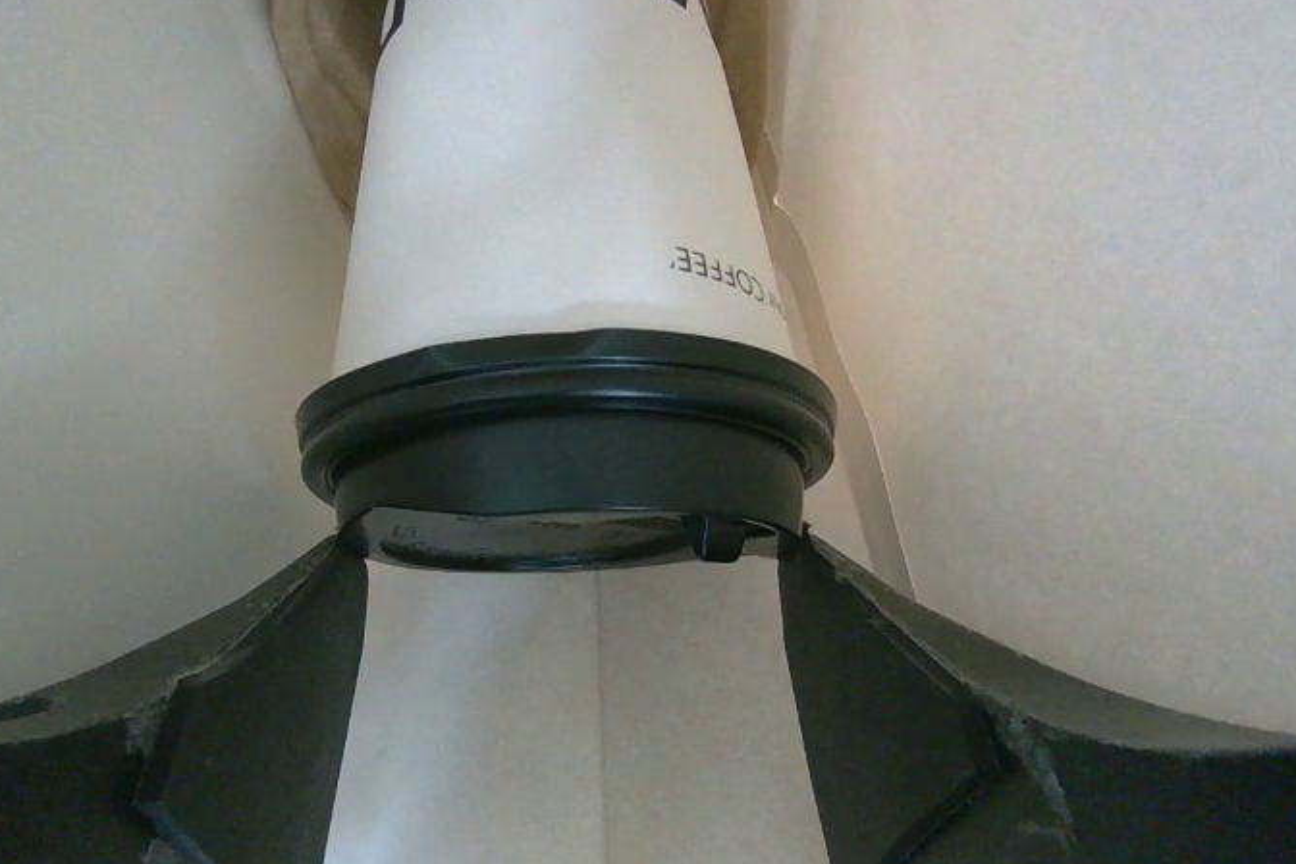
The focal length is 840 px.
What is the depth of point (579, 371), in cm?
11.4
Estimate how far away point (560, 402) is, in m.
0.116
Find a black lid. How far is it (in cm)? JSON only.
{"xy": [608, 446], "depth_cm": 11.8}
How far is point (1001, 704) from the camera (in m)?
0.074
